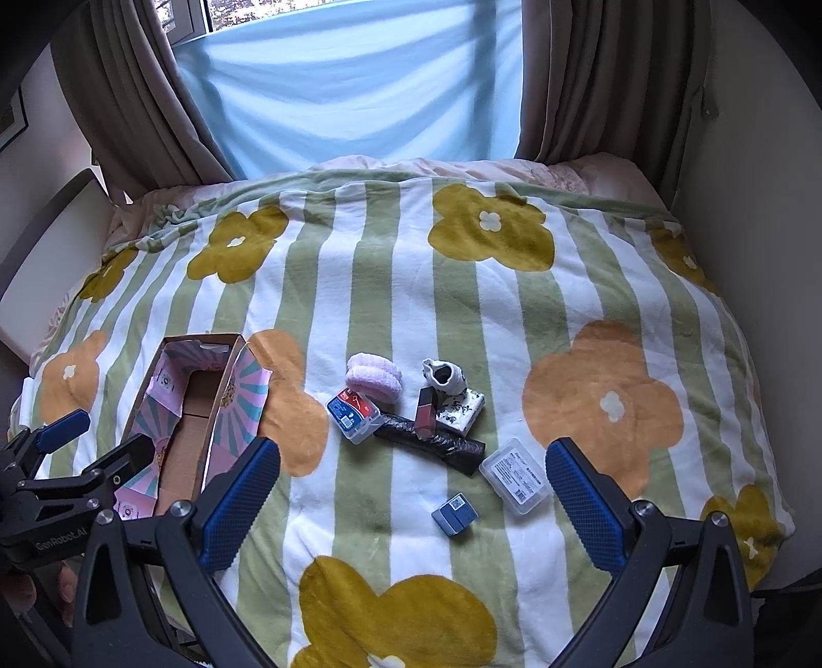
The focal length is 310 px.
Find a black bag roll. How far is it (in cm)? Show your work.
Location: (461, 453)
Endpoints: (384, 419), (481, 461)
Apparent span = √((481 − 384)² + (461 − 419)²) = 106 px
Actual span ≈ 13.6 cm
Depth = focal length × actual span / apparent span = 310 × 13.6 / 106 = 39.8 cm
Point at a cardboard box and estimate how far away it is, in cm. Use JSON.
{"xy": [204, 390], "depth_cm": 44.5}
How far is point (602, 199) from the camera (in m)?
0.617
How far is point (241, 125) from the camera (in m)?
0.770
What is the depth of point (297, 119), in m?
0.800
